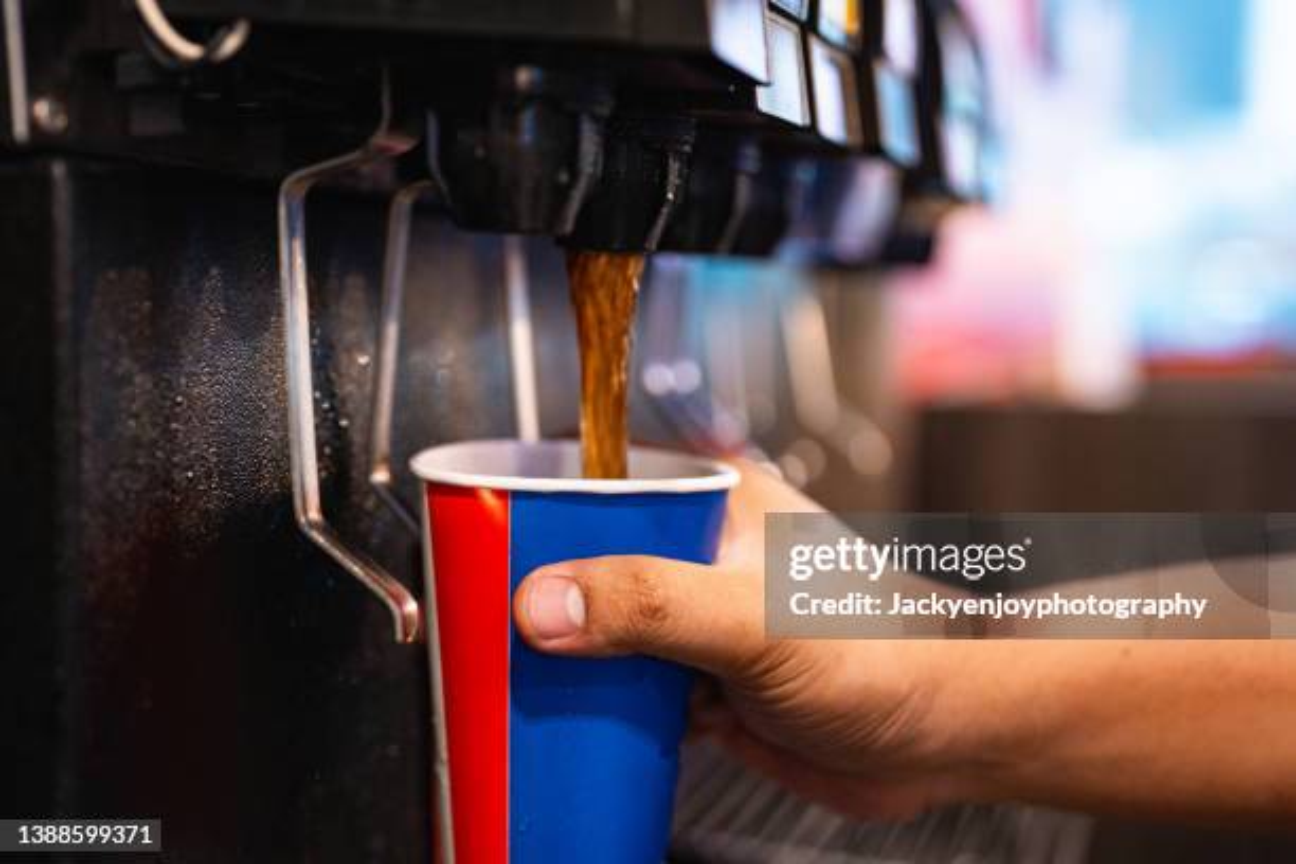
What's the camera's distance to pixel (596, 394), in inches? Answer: Approximately 24.4 inches
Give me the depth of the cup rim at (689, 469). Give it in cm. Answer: Approximately 64.4 centimeters
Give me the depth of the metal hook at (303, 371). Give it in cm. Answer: Approximately 60.2 centimeters
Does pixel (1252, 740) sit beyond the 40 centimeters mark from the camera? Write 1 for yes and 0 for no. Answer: 1
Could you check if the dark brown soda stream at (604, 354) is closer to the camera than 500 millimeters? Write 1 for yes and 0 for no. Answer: 0
